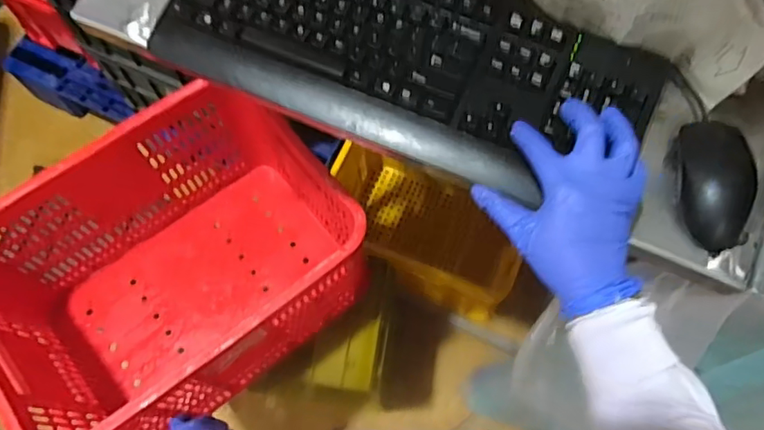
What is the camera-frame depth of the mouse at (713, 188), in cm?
46.1
